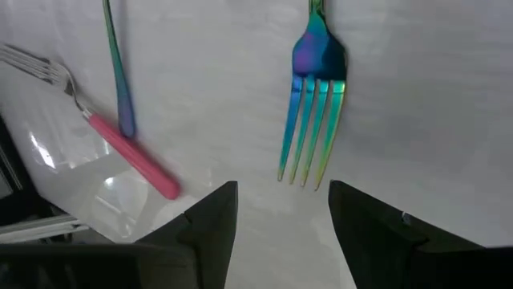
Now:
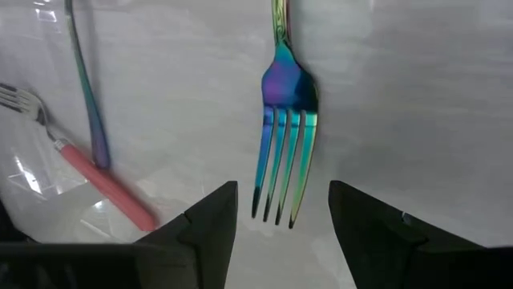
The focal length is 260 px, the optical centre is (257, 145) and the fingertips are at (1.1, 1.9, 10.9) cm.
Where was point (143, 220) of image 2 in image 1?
[167, 188]
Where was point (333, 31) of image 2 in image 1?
[365, 0]
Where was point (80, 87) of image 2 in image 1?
[110, 57]
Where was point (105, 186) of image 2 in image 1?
[131, 154]
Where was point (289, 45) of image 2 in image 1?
[323, 14]
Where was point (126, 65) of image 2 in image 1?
[156, 34]
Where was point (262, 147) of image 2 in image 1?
[289, 115]
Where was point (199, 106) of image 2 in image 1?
[228, 76]
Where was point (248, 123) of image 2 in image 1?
[276, 94]
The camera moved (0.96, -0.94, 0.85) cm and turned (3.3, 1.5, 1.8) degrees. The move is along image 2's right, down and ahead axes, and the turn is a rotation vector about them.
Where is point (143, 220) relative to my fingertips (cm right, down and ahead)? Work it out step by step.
In image 1: (167, 188)
Lens distortion: small
Corrected for the turn = (167, 188) rotated by (-3.3, -1.5, -1.8) degrees = (160, 207)
Disparity in x = 160 - 143 = 17 px
Pixels from centre = 160 - 257 = -97 px
Depth = (focal length · move right - pixels from centre · move ahead) / disparity = (260 · 0.96 - (-97) · 0.85) / 17 = (249.6 - (-82.45)) / 17 = 332.05 / 17 = 19.5 cm
Right of the camera = (x - centre x) · depth / focal length = (143 - 257) · 19.5 / 260 = -8.6 cm
Down from the camera = (y - centre y) · depth / focal length = (220 - 145) · 19.5 / 260 = 5.6 cm
Offset = (right, down, depth) - fingertips = (-8.6, 5.6, 19.5) - (1.1, 1.9, 10.9) = (-9.7, 3.7, 8.6) cm
Between the fingers? no
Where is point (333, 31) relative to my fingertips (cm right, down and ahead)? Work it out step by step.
In image 1: (365, 0)
Lens distortion: small
Corrected for the turn = (365, 0) rotated by (-3.3, -1.5, -1.8) degrees = (350, 17)
Disparity in x = 350 - 333 = 17 px
Pixels from centre = 350 - 257 = 93 px
Depth = (focal length · move right - pixels from centre · move ahead) / disparity = (260 · 0.96 - 93 · 0.85) / 17 = (249.6 - 79.05) / 17 = 170.55 / 17 = 10.0 cm
Right of the camera = (x - centre x) · depth / focal length = (333 - 257) · 10.0 / 260 = 2.9 cm
Down from the camera = (y - centre y) · depth / focal length = (31 - 145) · 10.0 / 260 = -4.4 cm
Offset = (right, down, depth) - fingertips = (2.9, -4.4, 10.0) - (1.1, 1.9, 10.9) = (1.8, -6.3, -0.9) cm
Between the fingers? no
